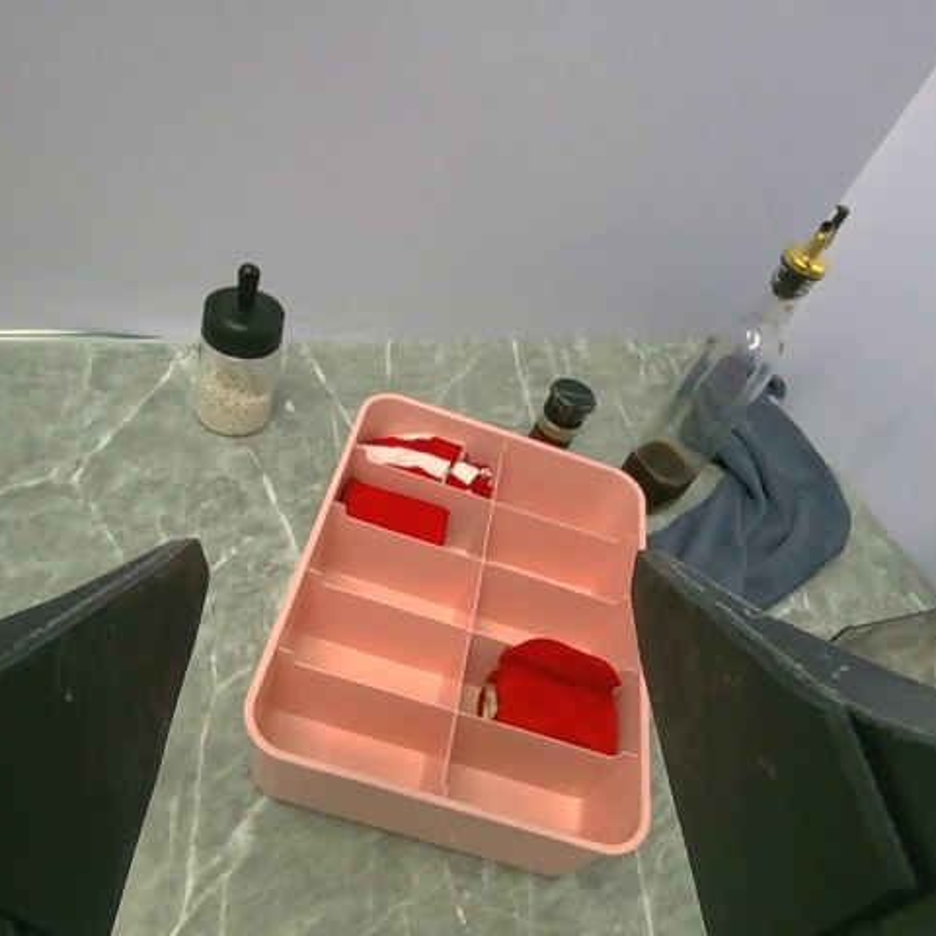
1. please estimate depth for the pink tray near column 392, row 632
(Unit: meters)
0.515 meters
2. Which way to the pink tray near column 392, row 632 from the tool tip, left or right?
left
